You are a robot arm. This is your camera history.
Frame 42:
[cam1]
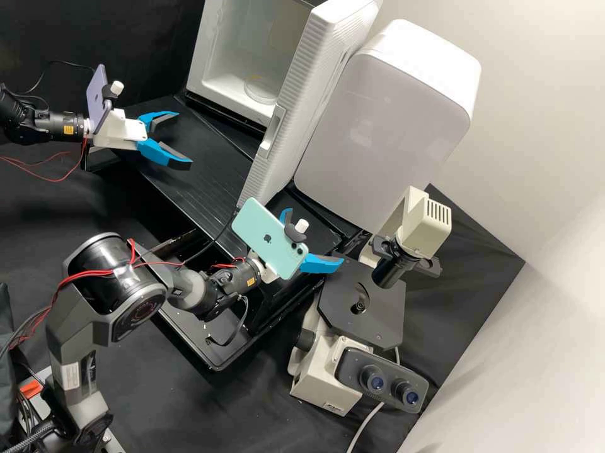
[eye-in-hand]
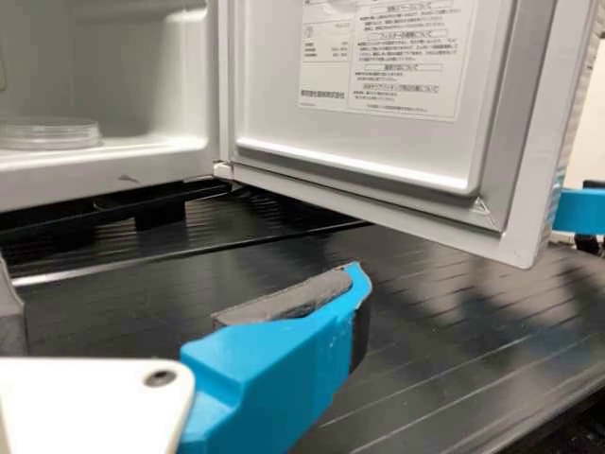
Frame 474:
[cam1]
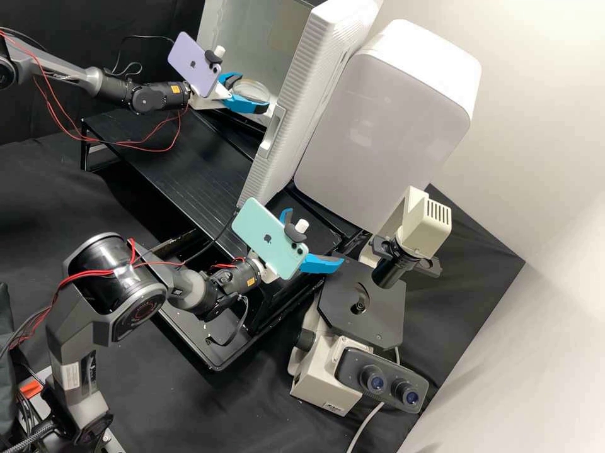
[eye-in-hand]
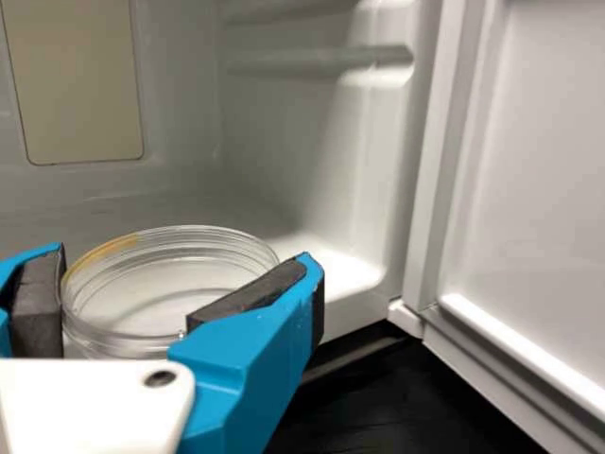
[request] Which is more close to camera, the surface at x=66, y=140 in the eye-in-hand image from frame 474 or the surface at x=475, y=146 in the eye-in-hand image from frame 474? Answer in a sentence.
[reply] The surface at x=475, y=146 in the eye-in-hand image from frame 474 is closest.
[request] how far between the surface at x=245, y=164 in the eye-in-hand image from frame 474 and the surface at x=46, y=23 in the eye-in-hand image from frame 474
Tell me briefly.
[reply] approx 21.8 centimeters
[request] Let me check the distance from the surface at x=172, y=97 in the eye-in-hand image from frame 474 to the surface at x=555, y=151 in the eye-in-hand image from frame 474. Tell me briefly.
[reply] 38.5 centimeters
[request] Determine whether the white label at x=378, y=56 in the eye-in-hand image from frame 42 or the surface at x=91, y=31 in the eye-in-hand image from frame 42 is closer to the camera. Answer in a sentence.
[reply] The white label at x=378, y=56 in the eye-in-hand image from frame 42 is closer.
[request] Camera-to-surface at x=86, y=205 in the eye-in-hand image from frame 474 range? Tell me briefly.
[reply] 43.2 centimeters.
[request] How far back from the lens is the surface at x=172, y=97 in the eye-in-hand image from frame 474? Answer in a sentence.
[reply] It's 45.8 centimeters away.
